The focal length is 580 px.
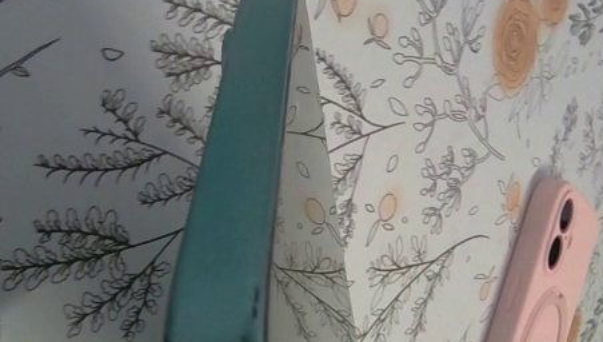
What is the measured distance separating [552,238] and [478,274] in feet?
0.148

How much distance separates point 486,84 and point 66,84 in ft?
0.525

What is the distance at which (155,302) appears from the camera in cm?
12.4

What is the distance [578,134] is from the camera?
0.298 metres

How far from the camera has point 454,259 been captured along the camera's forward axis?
0.723 ft

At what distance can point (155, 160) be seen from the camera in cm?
11.9

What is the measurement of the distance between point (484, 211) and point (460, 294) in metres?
0.035

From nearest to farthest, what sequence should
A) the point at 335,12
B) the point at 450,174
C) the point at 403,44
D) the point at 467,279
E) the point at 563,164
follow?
the point at 335,12 → the point at 403,44 → the point at 450,174 → the point at 467,279 → the point at 563,164

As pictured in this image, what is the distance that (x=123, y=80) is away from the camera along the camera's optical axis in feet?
0.365

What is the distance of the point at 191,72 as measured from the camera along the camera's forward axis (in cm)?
12.2

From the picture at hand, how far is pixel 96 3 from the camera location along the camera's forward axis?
0.345ft

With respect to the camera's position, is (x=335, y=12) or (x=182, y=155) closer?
(x=182, y=155)

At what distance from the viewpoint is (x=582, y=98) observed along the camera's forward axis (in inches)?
11.56

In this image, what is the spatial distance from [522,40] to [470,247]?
0.085 meters

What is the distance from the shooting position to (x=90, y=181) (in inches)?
4.29

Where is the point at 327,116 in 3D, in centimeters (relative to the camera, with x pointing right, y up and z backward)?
(0.7, 1.4, -15.6)

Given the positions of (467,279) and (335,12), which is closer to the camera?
(335,12)

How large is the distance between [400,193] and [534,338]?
0.127m

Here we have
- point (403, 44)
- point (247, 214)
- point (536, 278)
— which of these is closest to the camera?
point (247, 214)

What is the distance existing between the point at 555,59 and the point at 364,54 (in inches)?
5.44

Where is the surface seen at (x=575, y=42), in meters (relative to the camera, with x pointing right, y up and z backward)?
(0.129, 0.060, -0.275)

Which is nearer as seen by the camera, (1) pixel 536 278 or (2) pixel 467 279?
(2) pixel 467 279

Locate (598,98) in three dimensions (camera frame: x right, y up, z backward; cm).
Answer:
(15.8, 3.8, -31.1)
